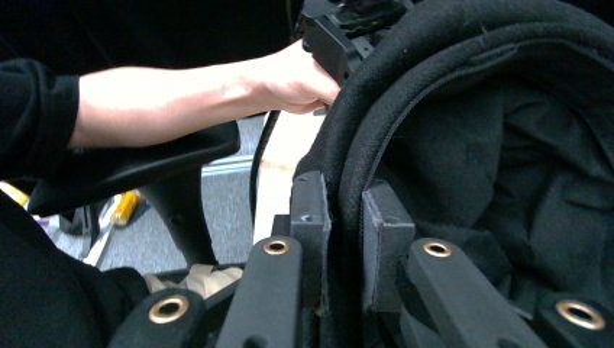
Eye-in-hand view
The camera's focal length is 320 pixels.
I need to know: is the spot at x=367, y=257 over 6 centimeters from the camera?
Yes
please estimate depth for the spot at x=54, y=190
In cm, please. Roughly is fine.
I'd estimate 34 centimeters.
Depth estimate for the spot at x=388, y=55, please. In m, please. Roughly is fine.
I'd say 0.09 meters.
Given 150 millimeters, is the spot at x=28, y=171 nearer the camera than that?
No
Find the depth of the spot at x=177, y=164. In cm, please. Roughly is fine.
The spot at x=177, y=164 sits about 35 centimeters away.
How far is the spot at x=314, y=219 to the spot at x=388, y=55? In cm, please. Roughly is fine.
5 centimeters or so.
